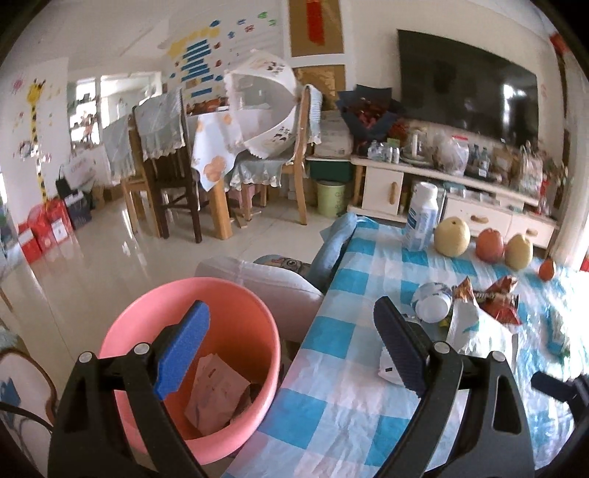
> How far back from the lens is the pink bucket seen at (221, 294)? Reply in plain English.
From where the picture was taken, the pink bucket seen at (221, 294) is about 266 mm away.
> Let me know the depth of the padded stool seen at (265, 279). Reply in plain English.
The padded stool seen at (265, 279) is at a depth of 341 mm.
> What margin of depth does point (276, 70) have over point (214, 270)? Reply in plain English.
Relative to the camera, point (276, 70) is deeper than point (214, 270) by 586 mm.
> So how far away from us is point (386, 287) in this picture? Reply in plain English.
Point (386, 287) sits 322 mm from the camera.
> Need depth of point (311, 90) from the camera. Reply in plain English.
From the viewpoint of this photo, point (311, 90) is 1063 mm away.
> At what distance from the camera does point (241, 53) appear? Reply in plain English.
From where the picture was taken, point (241, 53) is about 1434 mm away.
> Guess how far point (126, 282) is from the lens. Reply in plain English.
Seen from the camera, point (126, 282) lies at a depth of 1029 mm.
